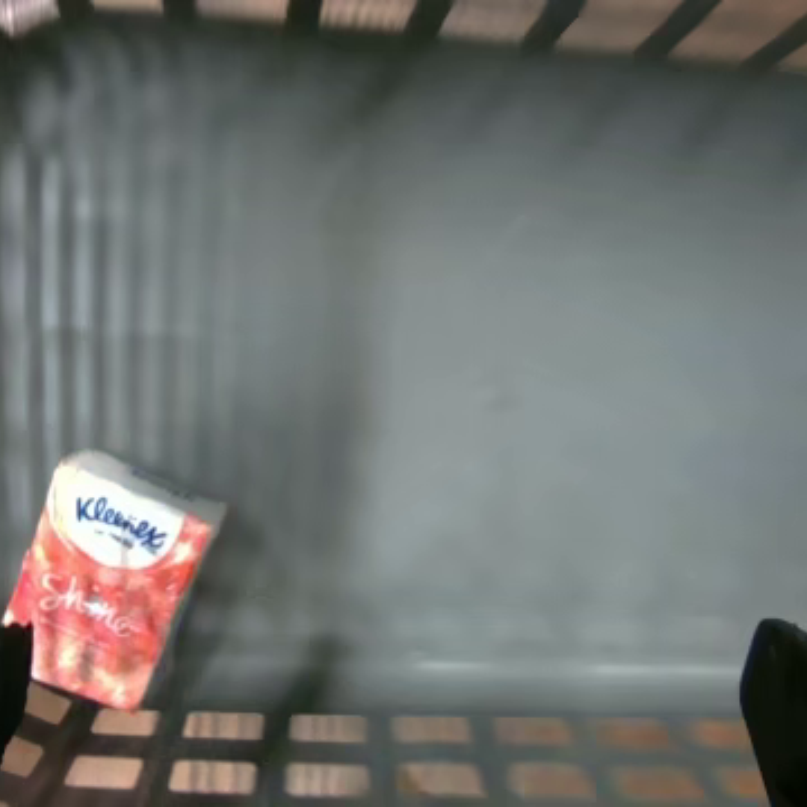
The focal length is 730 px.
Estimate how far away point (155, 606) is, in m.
0.229
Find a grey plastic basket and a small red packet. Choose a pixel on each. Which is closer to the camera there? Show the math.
Grey plastic basket: pixel (592, 323), depth ≈ 25.5 cm
Small red packet: pixel (124, 536), depth ≈ 22.4 cm
Comparison: 22.4 < 25.5
Closer to the camera: small red packet
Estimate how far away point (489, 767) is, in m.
0.233
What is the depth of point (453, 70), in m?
0.236
